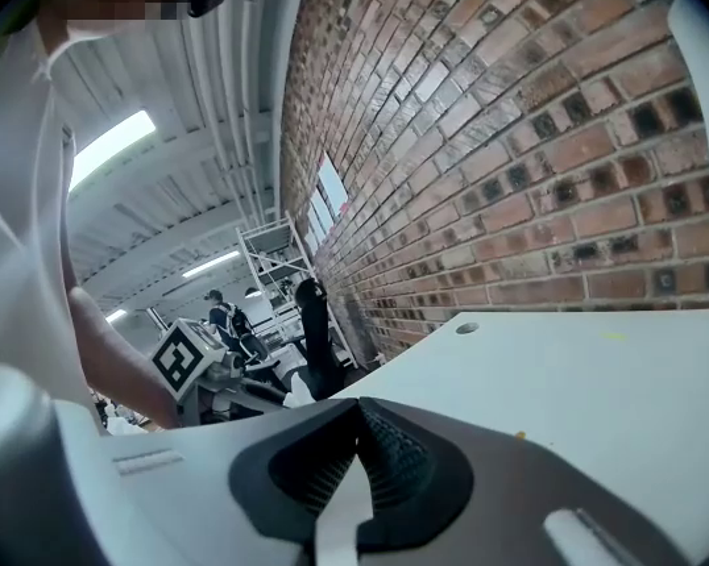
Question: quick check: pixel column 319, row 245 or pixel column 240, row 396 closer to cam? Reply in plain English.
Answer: Pixel column 240, row 396, I think.

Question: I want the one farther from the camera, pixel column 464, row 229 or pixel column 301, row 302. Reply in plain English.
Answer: That's pixel column 301, row 302.

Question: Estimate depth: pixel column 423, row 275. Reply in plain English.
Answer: Approximately 2.3 ft.

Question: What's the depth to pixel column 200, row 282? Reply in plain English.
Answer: Somewhere near 12.7 ft.

